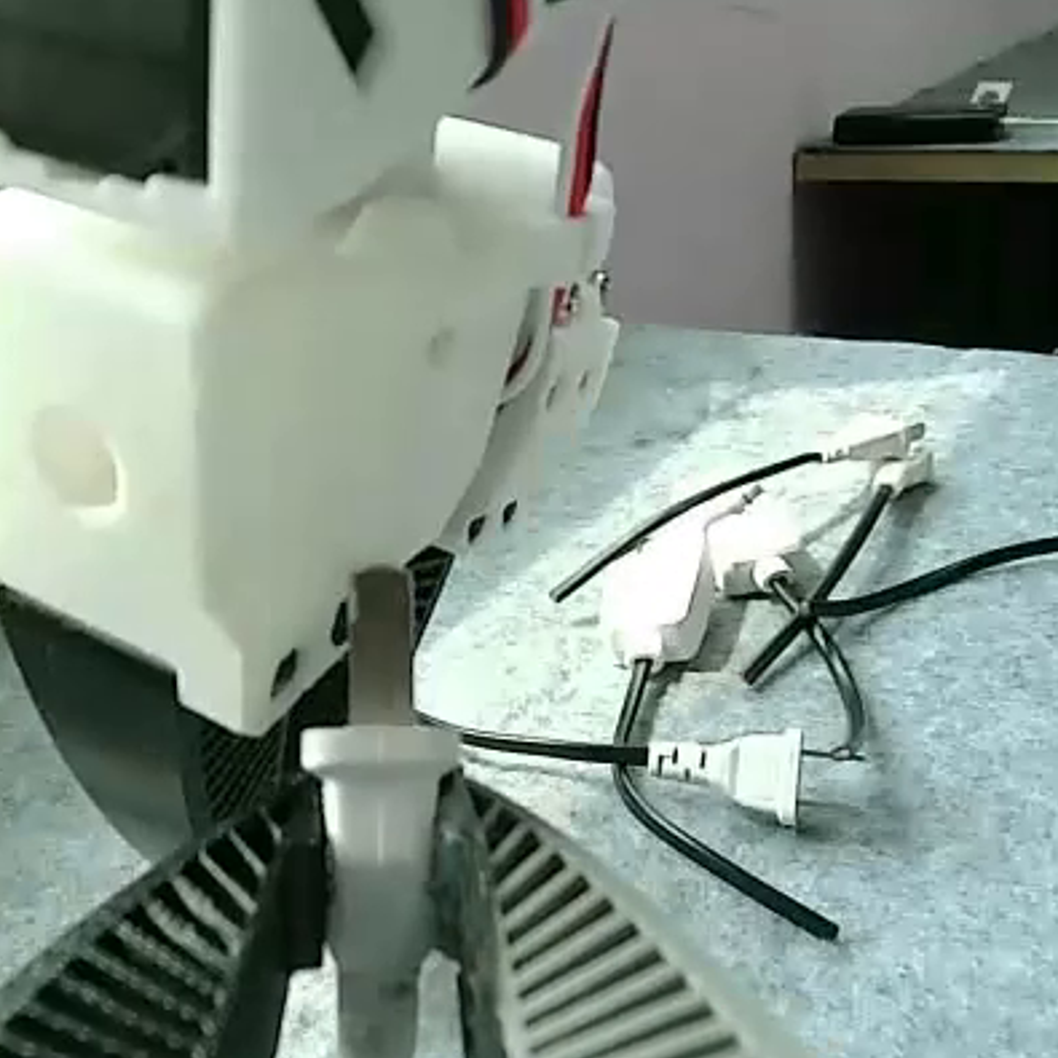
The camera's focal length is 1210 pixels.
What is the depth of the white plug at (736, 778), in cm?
29.8
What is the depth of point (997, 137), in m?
0.978
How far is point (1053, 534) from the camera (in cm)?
41.7
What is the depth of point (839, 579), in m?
0.408
